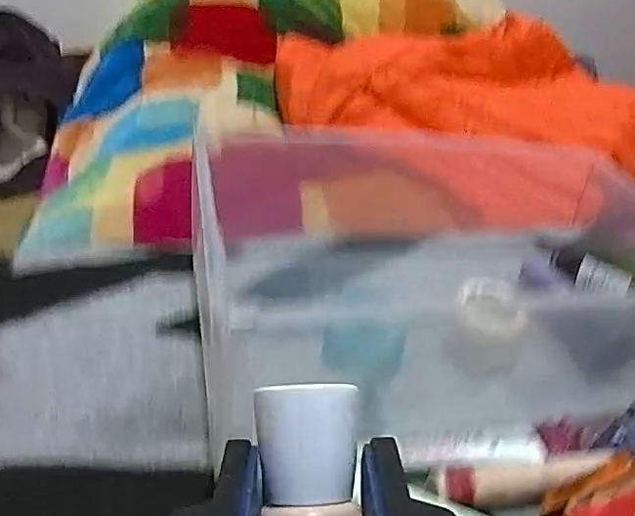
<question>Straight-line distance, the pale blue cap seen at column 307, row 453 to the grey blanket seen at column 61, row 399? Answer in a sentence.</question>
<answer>The real-world distance between the pale blue cap seen at column 307, row 453 and the grey blanket seen at column 61, row 399 is approximately 16.9 cm.</answer>
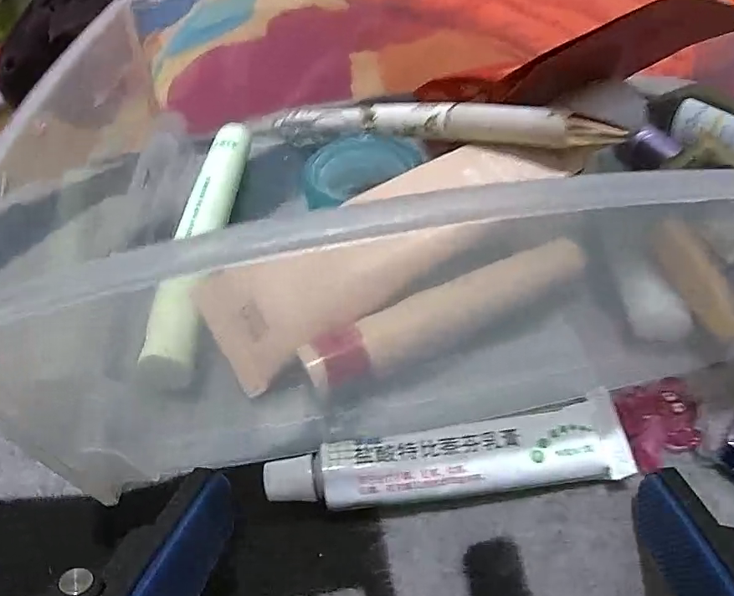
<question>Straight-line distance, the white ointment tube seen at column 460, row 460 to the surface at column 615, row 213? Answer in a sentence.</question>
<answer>The real-world distance between the white ointment tube seen at column 460, row 460 and the surface at column 615, row 213 is approximately 6.3 cm.</answer>
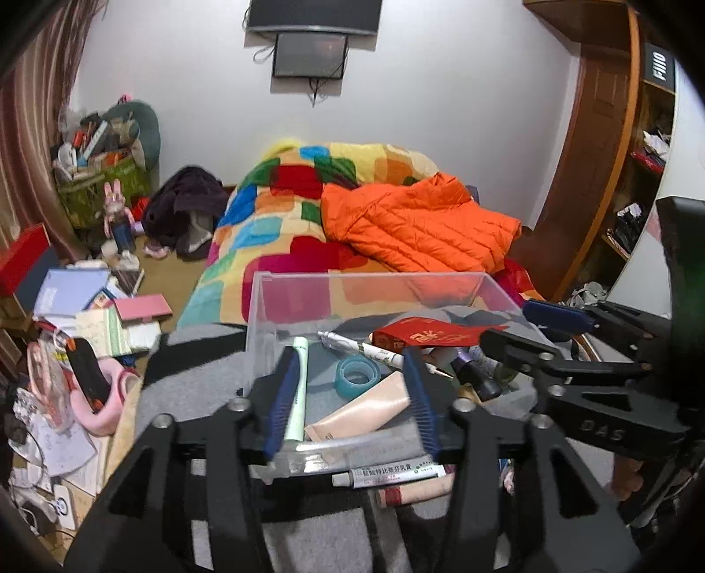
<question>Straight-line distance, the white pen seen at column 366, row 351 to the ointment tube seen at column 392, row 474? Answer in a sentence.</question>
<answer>The real-world distance between the white pen seen at column 366, row 351 and the ointment tube seen at column 392, row 474 is approximately 11.2 cm.</answer>
